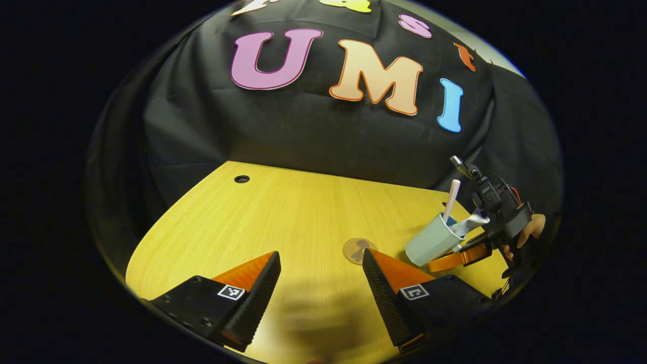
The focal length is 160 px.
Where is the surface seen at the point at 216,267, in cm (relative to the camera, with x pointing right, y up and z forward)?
(-20.1, -17.5, 21.7)

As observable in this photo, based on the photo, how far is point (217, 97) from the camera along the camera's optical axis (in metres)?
0.409

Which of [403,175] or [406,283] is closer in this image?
[406,283]

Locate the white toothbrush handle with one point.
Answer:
(451,200)

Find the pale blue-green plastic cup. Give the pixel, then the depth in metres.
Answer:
(433,242), 0.219 metres

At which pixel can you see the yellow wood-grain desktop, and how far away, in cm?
[283, 222], 37.7 cm

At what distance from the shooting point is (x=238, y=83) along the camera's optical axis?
39.1cm

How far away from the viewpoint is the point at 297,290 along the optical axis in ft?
0.736

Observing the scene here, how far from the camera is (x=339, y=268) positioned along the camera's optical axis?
0.286 meters

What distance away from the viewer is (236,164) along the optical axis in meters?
0.597

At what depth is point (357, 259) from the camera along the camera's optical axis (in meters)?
0.312

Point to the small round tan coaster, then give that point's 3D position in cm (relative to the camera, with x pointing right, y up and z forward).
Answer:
(359, 249), at (8.4, -16.8, 33.9)

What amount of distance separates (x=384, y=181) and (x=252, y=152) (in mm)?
579

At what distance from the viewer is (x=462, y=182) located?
742mm

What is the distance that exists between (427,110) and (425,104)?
0.031m

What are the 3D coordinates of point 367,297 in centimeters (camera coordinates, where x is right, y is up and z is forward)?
(8.4, -23.9, 22.7)

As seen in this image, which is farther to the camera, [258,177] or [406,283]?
[258,177]

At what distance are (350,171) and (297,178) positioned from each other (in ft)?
0.710

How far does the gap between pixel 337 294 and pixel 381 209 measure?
0.354 metres

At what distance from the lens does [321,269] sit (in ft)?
0.910

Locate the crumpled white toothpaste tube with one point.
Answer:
[470,223]

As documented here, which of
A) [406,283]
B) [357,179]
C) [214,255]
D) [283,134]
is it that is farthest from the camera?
[357,179]
